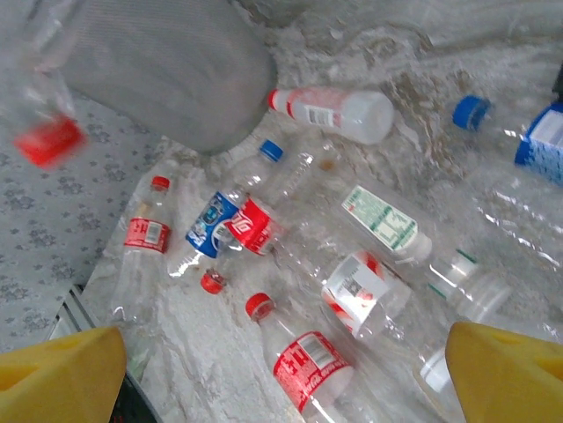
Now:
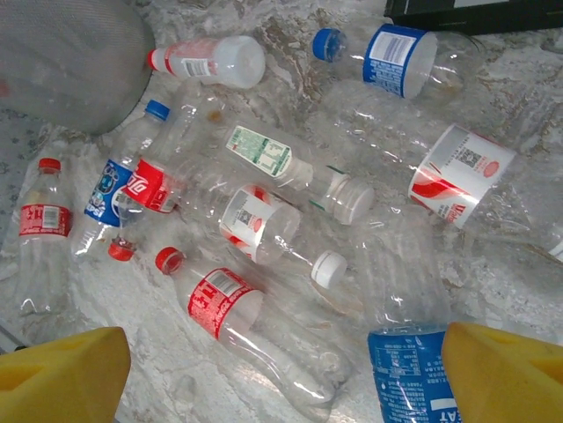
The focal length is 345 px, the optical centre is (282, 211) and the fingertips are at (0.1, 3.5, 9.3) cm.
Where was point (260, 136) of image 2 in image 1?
[383, 202]
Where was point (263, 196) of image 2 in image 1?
[376, 267]
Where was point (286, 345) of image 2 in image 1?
out of view
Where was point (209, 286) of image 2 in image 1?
[301, 351]
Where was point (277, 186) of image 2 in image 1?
[394, 261]
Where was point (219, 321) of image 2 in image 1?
[307, 394]
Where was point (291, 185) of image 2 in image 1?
[410, 263]
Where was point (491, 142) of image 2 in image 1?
out of view
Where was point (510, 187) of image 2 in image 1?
out of view
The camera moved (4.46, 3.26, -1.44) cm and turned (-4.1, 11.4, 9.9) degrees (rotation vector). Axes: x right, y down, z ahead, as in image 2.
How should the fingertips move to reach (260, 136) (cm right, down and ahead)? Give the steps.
In image 1: (383, 202)
Lens distortion: small
Corrected for the turn = (383, 202) rotated by (4.1, -11.4, -9.9) degrees = (307, 167)
Shift in x = 307 - 260 = 47 px
Pixels from centre = 307 - 282 = 25 px
Depth = (focal length * move right - pixels from centre * move ahead) / shift = (345 * 4.46 - 25 * (-1.44)) / 47 = (1538.7 - (-36)) / 47 = 1574.7 / 47 = 33.5 cm
Right of the camera = (x - centre x) * depth / focal length = (260 - 282) * 33.5 / 345 = -2.1 cm
Down from the camera = (y - centre y) * depth / focal length = (136 - 211) * 33.5 / 345 = -7.3 cm
Offset = (right, down, depth) - fingertips = (-2.1, -7.3, 33.5) - (0.1, 3.5, 9.3) = (-2.2, -10.8, 24.2) cm
Would closing now pinch that exact spot? no
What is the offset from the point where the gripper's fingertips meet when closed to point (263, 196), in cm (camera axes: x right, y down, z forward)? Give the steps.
In image 1: (376, 267)
Lens distortion: small
Corrected for the turn = (376, 267) rotated by (4.1, -11.4, -9.9) degrees = (311, 230)
Shift in x = 311 - 263 = 48 px
Pixels from centre = 311 - 282 = 29 px
Depth = (focal length * move right - pixels from centre * move ahead) / shift = (345 * 4.46 - 29 * (-1.44)) / 48 = (1538.7 - (-41.76)) / 48 = 1580.46 / 48 = 32.9 cm
Right of the camera = (x - centre x) * depth / focal length = (263 - 282) * 32.9 / 345 = -1.8 cm
Down from the camera = (y - centre y) * depth / focal length = (196 - 211) * 32.9 / 345 = -1.4 cm
Offset = (right, down, depth) - fingertips = (-1.8, -1.4, 32.9) - (0.1, 3.5, 9.3) = (-1.9, -4.9, 23.6) cm
Would closing now pinch that exact spot? no
